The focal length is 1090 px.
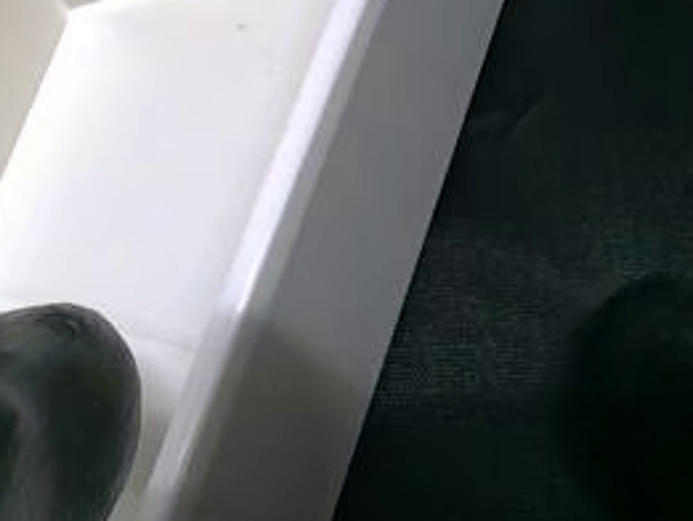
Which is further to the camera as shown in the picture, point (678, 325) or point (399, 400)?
point (399, 400)

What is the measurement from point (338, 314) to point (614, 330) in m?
0.024

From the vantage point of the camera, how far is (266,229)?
3.21 inches

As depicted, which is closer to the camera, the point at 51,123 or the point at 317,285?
the point at 317,285

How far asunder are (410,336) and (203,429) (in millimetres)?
38

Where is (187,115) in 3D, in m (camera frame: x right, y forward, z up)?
(-0.020, 0.136, 0.019)

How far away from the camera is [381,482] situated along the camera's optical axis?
106mm

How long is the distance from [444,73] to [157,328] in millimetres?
46

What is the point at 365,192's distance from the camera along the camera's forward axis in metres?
0.091

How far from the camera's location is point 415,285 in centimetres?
11.3

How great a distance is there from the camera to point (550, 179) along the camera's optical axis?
0.112 m

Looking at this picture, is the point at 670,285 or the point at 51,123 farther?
the point at 51,123

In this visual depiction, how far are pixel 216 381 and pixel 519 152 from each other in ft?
0.163

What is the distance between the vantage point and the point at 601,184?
0.373 feet

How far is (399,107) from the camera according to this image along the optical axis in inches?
3.65

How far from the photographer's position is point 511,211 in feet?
0.368

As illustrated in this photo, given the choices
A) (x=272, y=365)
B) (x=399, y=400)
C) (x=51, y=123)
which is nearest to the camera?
(x=272, y=365)

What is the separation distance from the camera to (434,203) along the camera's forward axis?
0.349ft

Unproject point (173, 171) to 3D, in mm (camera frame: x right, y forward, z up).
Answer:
(-21, 133, 11)

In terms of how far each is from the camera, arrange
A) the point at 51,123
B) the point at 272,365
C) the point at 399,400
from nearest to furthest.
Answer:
1. the point at 272,365
2. the point at 399,400
3. the point at 51,123

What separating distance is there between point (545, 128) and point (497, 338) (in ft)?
0.079

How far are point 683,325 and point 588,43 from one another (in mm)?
49

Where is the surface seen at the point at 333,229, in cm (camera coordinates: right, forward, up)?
(-0.1, 8.8, 0.3)
